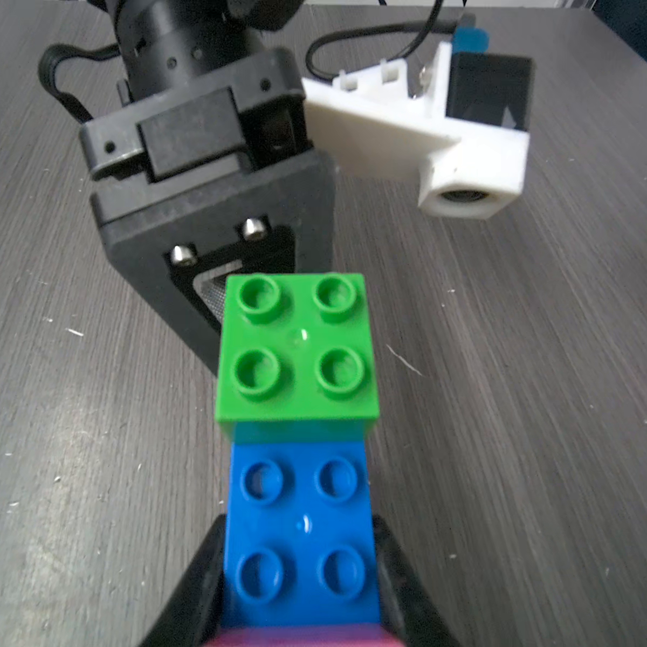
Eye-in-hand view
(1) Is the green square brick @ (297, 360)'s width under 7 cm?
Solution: Yes
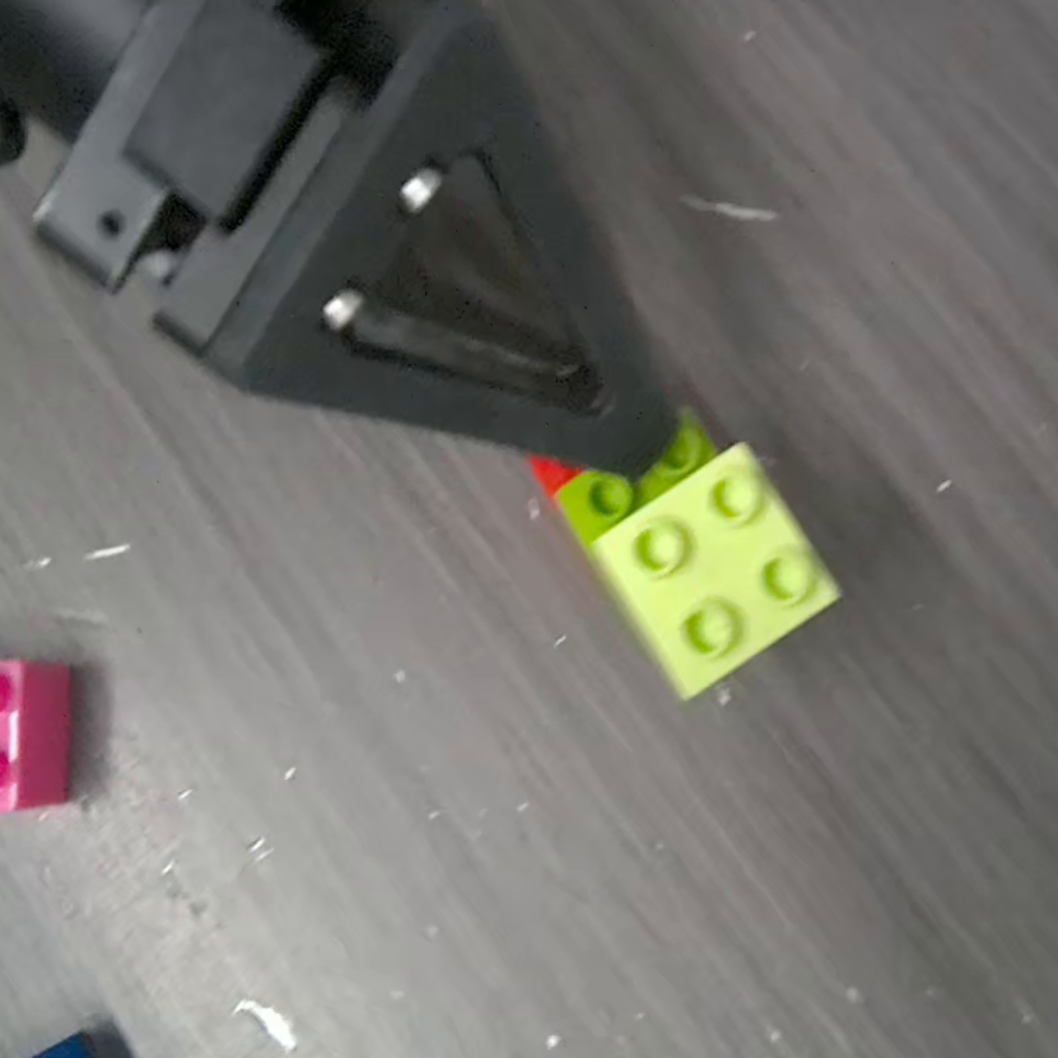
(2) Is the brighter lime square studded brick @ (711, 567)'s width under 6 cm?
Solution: Yes
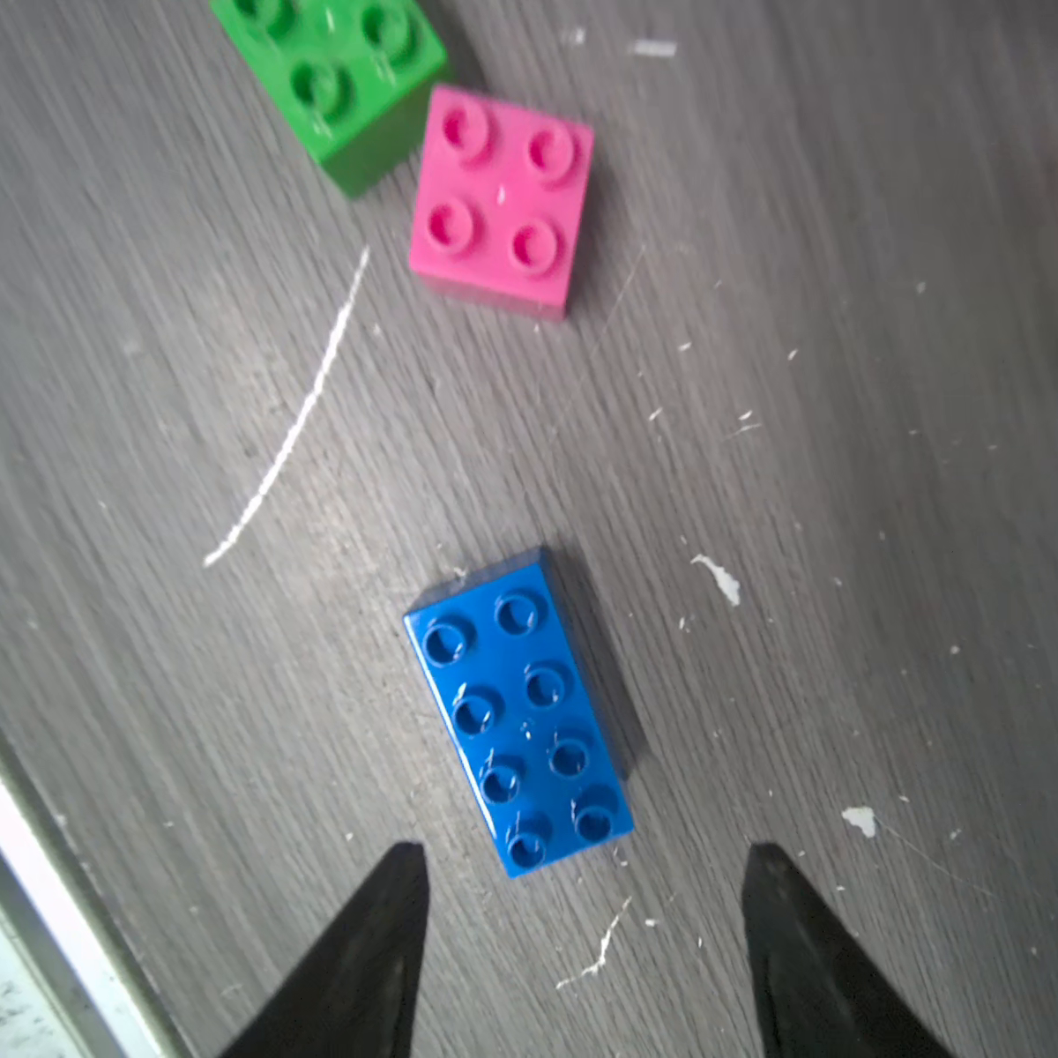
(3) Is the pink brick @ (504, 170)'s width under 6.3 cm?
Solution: Yes
